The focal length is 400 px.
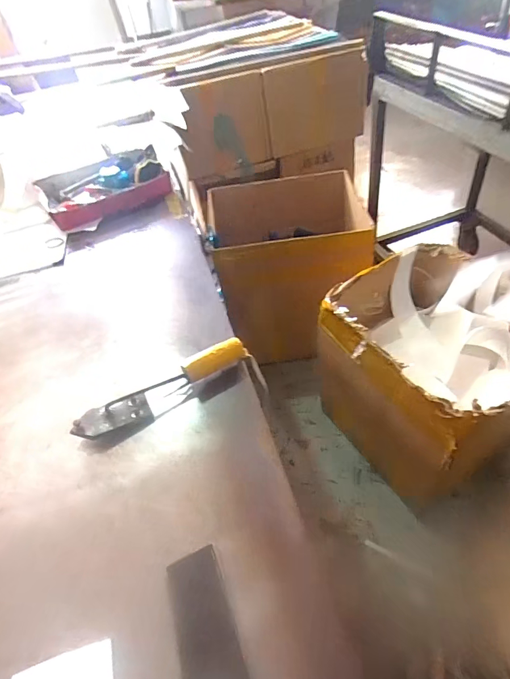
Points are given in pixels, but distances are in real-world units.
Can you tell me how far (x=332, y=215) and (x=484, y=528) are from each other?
1.356 metres

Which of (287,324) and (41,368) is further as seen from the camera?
(287,324)

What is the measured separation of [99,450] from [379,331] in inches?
37.41

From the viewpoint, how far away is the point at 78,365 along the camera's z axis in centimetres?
73.2

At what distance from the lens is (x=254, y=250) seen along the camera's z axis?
1.291 meters

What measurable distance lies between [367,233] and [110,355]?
91.0 cm

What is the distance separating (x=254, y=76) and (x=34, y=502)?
190.6cm

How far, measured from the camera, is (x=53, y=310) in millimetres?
841

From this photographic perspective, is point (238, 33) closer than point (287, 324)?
No

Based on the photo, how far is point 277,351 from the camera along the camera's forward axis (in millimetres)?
1655

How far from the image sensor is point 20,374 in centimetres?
73.1

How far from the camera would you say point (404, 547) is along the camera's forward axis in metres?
1.168

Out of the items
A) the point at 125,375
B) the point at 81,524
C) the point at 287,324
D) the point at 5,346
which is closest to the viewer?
the point at 81,524

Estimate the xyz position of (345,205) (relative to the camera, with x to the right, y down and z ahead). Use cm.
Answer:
(40.4, -58.5, 174.7)

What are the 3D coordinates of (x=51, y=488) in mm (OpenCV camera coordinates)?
(-277, 207, 572)

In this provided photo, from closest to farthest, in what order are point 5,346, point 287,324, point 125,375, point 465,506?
point 125,375, point 5,346, point 465,506, point 287,324

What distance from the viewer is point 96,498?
0.551 metres

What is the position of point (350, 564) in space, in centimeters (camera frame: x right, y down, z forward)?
(28.1, 65.9, 112.2)

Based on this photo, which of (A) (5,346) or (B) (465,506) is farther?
(B) (465,506)

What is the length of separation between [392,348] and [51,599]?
3.329 ft

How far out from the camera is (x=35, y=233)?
105.6 cm

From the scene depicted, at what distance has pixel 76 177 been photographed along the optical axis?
117.9cm

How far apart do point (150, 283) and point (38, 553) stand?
0.503m
